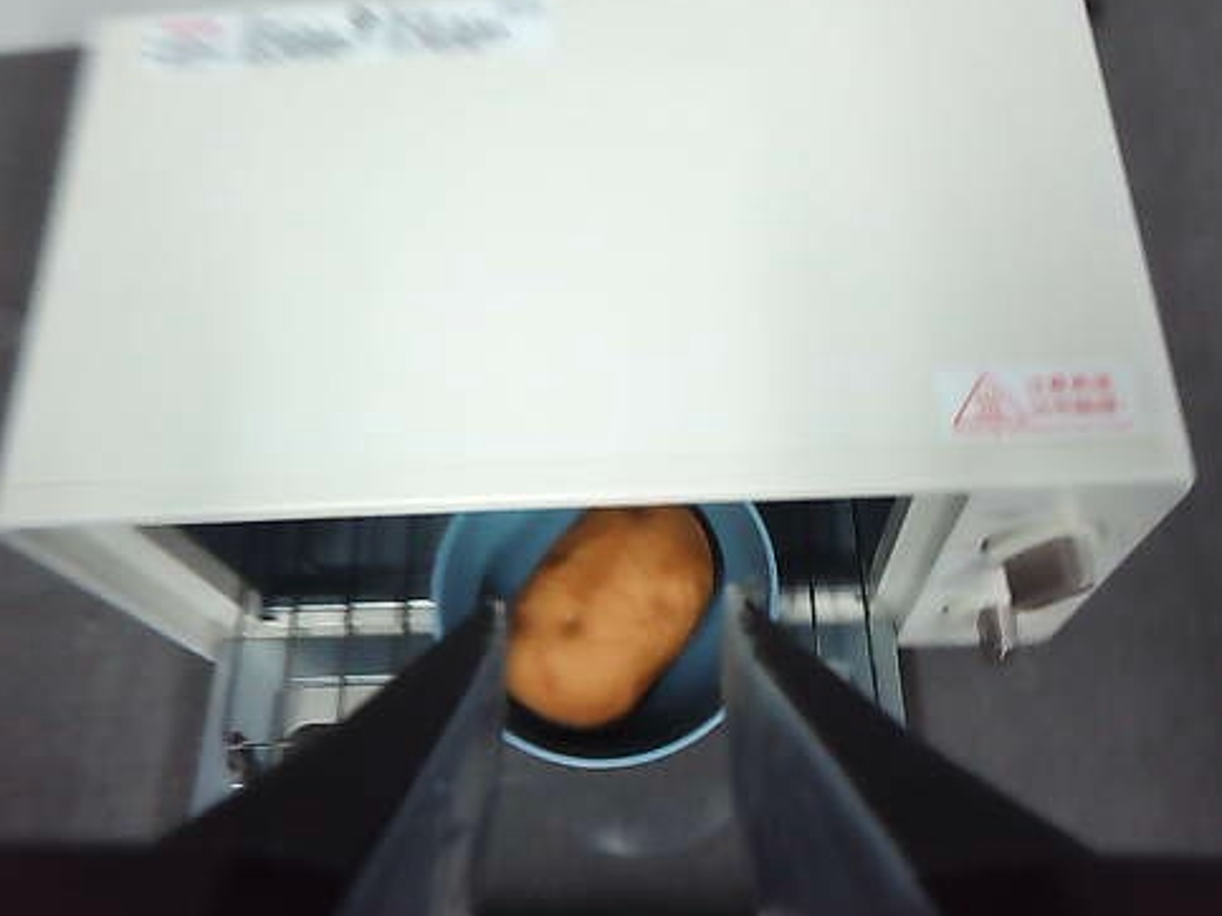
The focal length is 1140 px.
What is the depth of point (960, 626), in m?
0.458
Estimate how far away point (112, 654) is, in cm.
53.4
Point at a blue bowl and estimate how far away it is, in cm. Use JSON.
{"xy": [492, 552], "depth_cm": 41.1}
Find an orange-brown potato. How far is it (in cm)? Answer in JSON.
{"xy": [611, 608], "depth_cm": 38.6}
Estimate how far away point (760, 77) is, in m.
0.399
